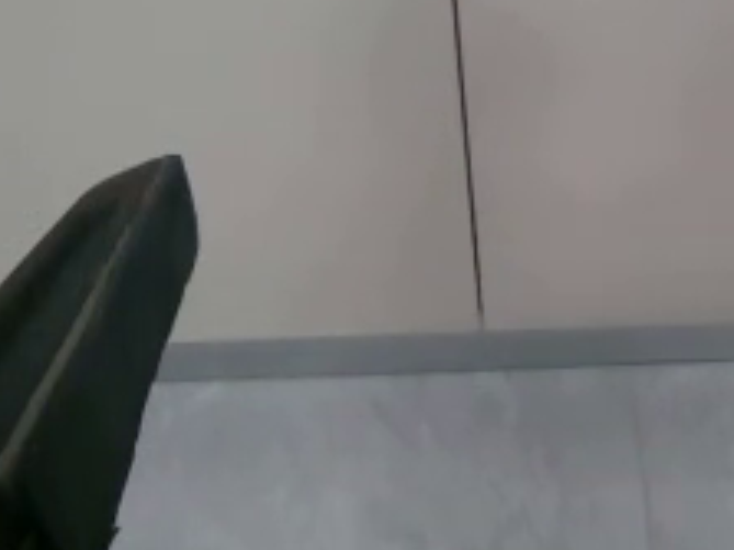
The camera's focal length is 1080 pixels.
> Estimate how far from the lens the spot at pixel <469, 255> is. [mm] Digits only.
796
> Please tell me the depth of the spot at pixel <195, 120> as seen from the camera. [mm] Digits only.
721
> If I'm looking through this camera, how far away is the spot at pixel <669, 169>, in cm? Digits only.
72
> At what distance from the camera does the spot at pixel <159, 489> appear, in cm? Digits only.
94
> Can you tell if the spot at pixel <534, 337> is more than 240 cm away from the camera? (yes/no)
No
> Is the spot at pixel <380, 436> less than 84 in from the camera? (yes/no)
Yes
